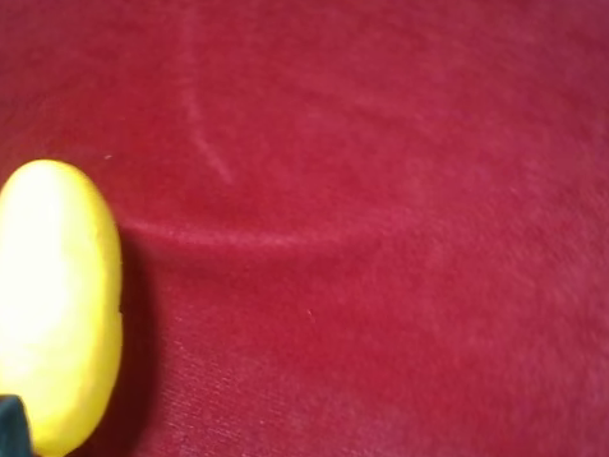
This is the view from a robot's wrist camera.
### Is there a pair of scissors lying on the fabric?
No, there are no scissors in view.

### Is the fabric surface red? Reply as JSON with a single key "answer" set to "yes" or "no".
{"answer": "yes"}

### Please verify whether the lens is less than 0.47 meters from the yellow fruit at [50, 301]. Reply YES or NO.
YES

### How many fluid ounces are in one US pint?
16 fluid ounces

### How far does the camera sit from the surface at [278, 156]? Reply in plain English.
Measured from the camera, the surface at [278, 156] is 0.394 meters away.

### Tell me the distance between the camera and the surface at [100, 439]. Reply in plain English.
The surface at [100, 439] is at a depth of 0.344 meters.

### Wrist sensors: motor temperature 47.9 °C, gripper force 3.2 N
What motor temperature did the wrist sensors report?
47.9 °C

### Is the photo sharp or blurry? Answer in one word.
Blurry

